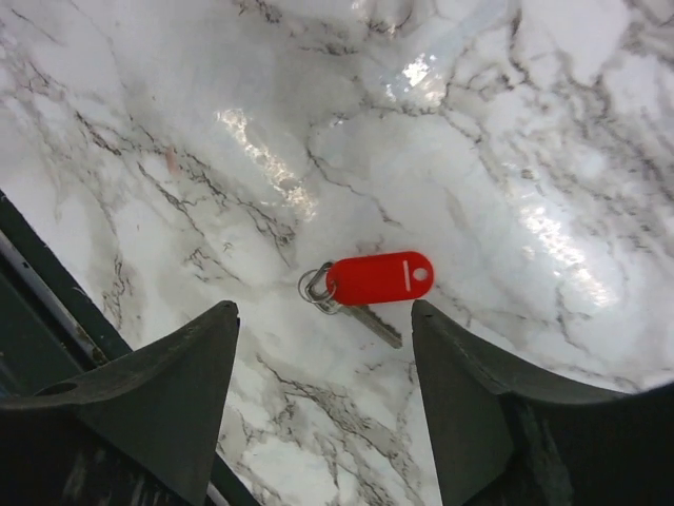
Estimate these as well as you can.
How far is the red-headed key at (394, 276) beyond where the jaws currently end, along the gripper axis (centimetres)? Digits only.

3.2

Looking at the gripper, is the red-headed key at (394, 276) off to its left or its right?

right

